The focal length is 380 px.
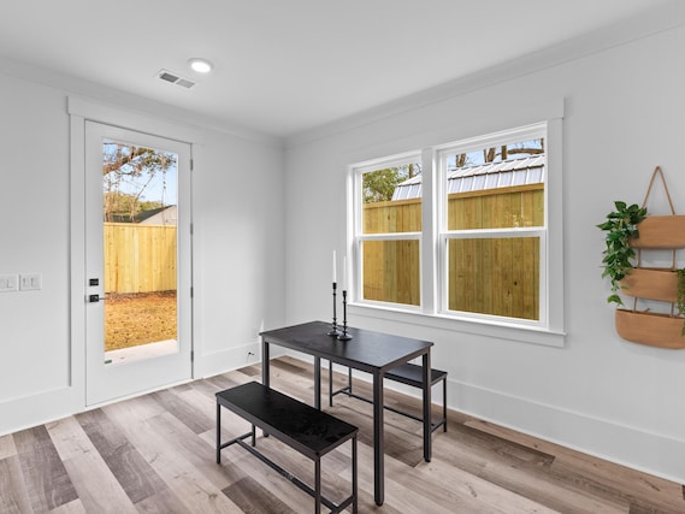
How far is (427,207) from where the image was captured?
318 cm

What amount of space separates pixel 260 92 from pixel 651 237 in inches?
112

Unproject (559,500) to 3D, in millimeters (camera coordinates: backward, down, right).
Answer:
(-1932, 1232, 1098)

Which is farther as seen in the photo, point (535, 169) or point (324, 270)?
point (324, 270)

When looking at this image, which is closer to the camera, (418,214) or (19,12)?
(19,12)

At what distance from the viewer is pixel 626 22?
2.16 metres

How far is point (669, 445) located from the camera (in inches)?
83.3

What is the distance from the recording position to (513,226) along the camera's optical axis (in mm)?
2813

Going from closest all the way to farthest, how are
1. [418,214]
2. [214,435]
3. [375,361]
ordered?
[375,361]
[214,435]
[418,214]

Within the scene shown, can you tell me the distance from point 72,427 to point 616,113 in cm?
412

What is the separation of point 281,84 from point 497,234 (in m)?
2.03

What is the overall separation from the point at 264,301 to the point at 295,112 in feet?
6.68

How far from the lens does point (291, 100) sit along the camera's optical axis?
10.8 ft

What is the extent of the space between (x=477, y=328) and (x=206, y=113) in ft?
10.0

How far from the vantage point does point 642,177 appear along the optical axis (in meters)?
2.18

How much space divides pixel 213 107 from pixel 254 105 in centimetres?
38

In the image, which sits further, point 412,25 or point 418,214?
point 418,214

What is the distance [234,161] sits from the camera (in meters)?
3.96

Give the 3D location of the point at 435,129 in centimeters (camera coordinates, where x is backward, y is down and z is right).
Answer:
(-308, -103, 75)

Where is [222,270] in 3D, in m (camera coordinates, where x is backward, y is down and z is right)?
(-3.87, 0.13, -1.23)

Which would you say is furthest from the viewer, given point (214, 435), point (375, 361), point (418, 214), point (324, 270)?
point (324, 270)

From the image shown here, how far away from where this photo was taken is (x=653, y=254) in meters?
2.14

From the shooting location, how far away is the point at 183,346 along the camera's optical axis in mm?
3557
